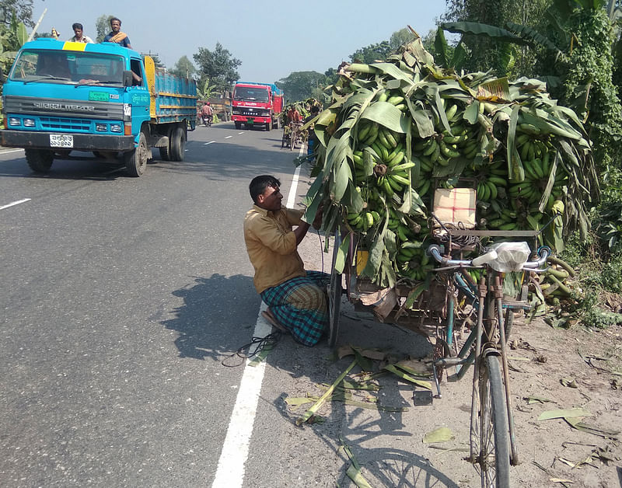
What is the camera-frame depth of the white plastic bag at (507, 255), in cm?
267.2
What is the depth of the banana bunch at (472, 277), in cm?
369.9
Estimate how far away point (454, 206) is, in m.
3.645
